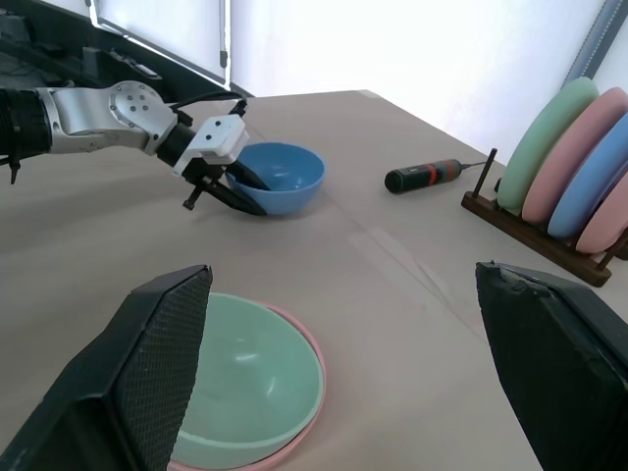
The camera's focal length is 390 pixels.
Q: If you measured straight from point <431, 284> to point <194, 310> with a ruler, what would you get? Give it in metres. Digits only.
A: 0.381
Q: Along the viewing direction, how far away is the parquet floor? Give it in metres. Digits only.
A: parquet floor not found
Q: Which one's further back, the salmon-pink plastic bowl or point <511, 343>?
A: salmon-pink plastic bowl
